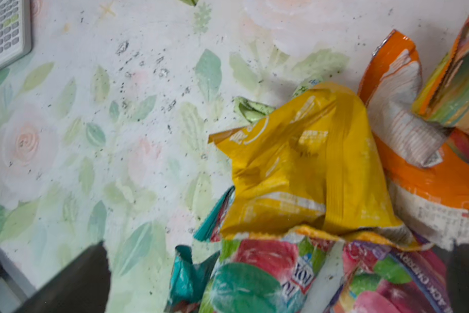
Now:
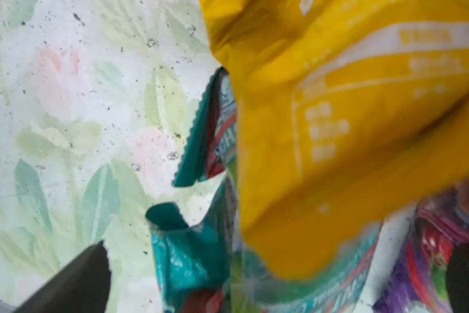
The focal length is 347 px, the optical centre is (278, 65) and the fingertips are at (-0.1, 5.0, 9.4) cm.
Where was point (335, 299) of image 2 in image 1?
out of view
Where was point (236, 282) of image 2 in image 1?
[207, 291]
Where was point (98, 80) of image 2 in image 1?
[166, 168]
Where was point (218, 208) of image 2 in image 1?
[210, 260]
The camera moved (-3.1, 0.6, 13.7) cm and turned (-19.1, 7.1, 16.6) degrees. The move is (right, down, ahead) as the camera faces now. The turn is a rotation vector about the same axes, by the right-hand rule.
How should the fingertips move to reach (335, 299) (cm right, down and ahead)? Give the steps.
Match in image 1: out of view, so can't triangulate
Depth ~ 12.9 cm
Right of the camera ~ 2.1 cm
Down from the camera ~ 8.1 cm
Offset = (right, down, depth) - fingertips = (2.1, 8.1, 12.9) - (-0.1, 5.0, 9.4) = (2.2, 3.1, 3.5) cm
Between the fingers? no
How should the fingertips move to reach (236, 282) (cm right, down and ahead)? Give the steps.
Match in image 1: (207, 291)
Lens distortion: small, but non-square pixels can throw off triangulation
Depth ~ 10.1 cm
Right of the camera ~ -1.2 cm
Down from the camera ~ 5.9 cm
Offset = (right, down, depth) - fingertips = (-1.2, 5.9, 10.1) - (-0.1, 5.0, 9.4) = (-1.1, 0.9, 0.7) cm
Between the fingers? maybe
